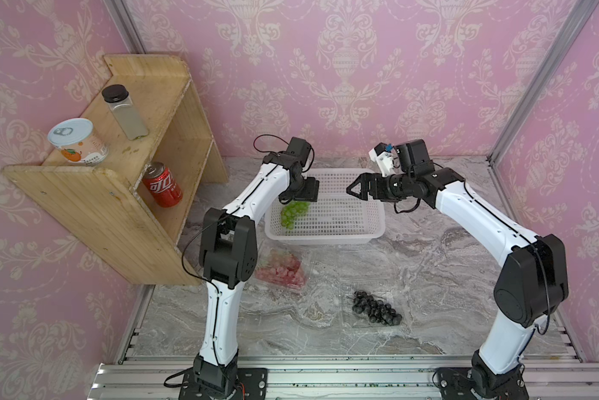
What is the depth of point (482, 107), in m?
1.087
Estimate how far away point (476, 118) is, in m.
1.121
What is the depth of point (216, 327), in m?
0.620
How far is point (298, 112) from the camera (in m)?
1.099
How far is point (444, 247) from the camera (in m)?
0.988
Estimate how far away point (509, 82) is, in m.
1.016
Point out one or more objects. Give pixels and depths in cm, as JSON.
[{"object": "black grape bunch", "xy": [377, 311], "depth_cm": 83.5}, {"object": "red cola can", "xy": [166, 192], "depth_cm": 77.4}]
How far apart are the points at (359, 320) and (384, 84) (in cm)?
71.1
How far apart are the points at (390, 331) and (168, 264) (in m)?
0.600
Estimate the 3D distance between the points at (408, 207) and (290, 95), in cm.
54.5
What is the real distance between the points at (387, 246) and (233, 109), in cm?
69.1
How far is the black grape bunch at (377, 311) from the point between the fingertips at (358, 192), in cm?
31.8
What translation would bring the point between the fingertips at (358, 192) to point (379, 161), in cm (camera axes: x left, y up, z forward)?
-4.8, 7.7, -6.0
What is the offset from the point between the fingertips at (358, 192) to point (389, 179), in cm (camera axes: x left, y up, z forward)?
-6.6, 3.2, -9.7
